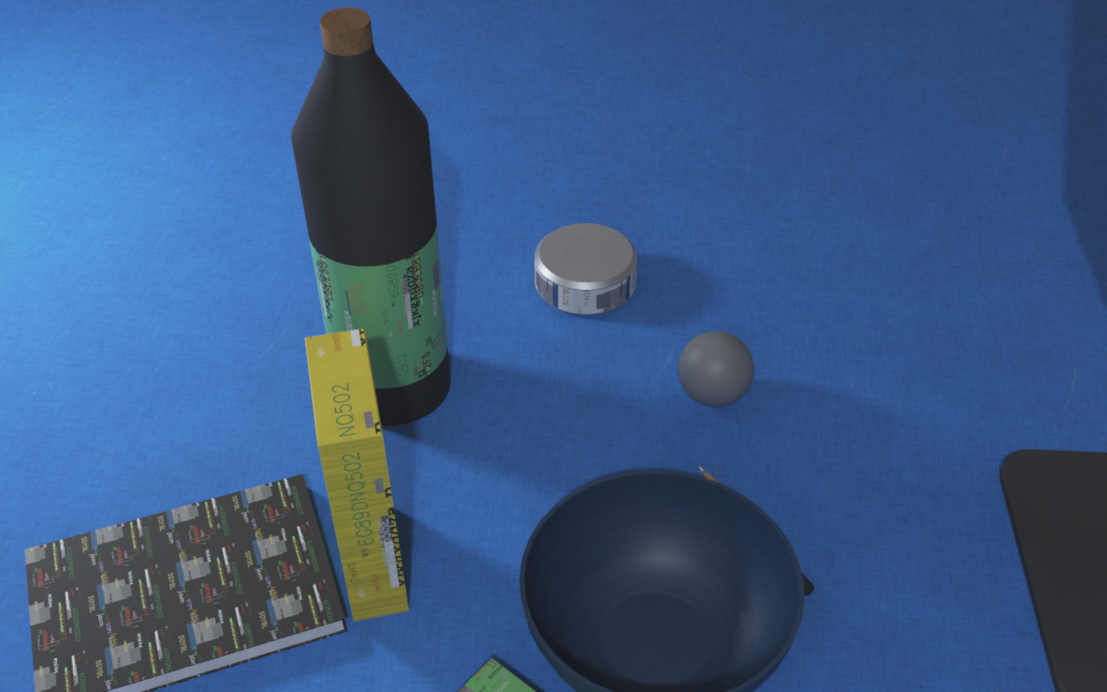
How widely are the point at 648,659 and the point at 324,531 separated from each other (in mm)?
241

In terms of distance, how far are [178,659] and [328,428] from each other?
19.6cm

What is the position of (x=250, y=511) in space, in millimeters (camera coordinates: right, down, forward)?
(-208, 113, 845)

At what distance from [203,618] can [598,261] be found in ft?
1.371

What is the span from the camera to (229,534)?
83.1 cm

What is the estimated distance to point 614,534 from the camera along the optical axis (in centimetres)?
81.4

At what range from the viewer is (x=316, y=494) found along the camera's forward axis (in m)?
0.875

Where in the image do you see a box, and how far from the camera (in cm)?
[356, 472], 70.1 cm

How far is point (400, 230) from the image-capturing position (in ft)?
2.638

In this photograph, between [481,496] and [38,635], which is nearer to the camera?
[38,635]

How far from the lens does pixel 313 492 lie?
876 mm

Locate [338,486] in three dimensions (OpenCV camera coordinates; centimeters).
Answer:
(-12.3, 8.0, 70.6)

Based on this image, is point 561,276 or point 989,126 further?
point 989,126

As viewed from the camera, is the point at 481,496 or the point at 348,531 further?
the point at 481,496

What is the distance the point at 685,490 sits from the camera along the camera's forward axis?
80.4 cm

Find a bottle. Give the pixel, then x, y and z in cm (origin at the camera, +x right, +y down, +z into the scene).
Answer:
(374, 217), at (-11.5, -8.2, 78.8)

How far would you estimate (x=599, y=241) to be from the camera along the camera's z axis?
1.024 m

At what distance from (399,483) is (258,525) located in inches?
4.10

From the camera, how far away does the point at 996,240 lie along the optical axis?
1078 mm
